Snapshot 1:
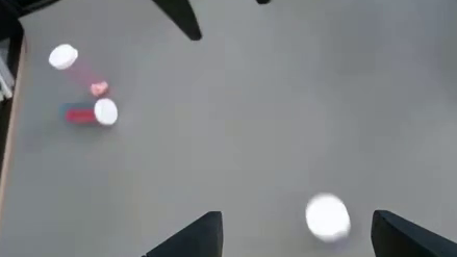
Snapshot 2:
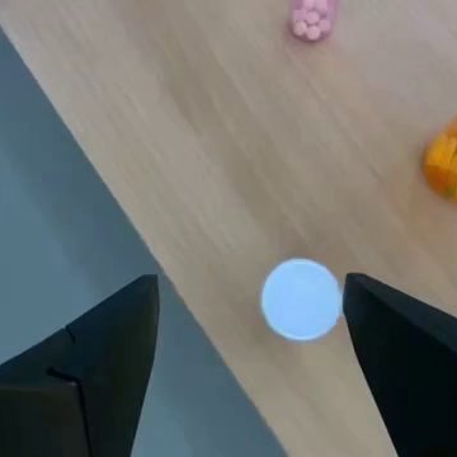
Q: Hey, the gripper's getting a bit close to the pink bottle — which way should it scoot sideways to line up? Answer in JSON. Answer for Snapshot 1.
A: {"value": "left"}
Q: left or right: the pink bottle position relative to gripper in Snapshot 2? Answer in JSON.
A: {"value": "right"}
